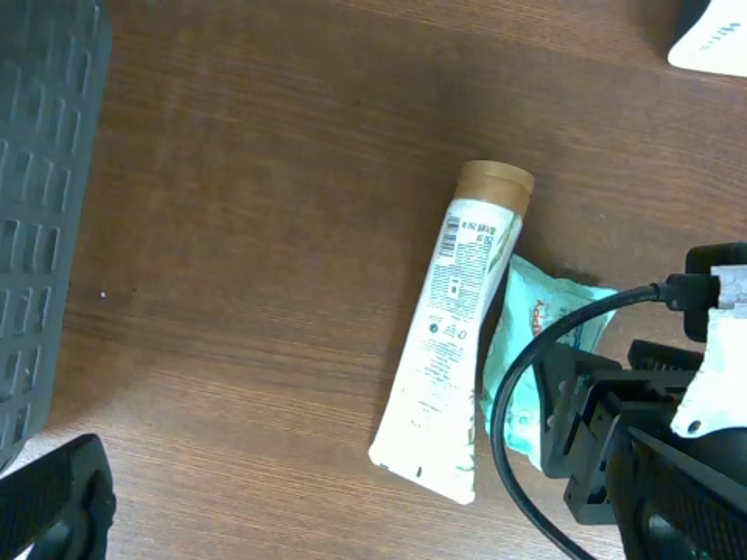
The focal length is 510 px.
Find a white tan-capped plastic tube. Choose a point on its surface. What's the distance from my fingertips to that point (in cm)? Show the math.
Where the fingertips would meet: at (357, 460), depth ≈ 9.5 cm
White tan-capped plastic tube: at (425, 437), depth ≈ 32.4 cm
Forward = object depth − fingertip depth = 32.4 − 9.5 = 22.9 cm
Right of the fingertips ≈ 4.1 cm
Down from the fingertips ≈ 6.7 cm
Distance = √(forward² + right² + down²) = √(22.9² + 4.1² + 6.7²) = 24.2 cm
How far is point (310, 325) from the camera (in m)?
0.355
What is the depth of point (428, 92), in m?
0.359
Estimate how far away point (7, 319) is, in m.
0.269
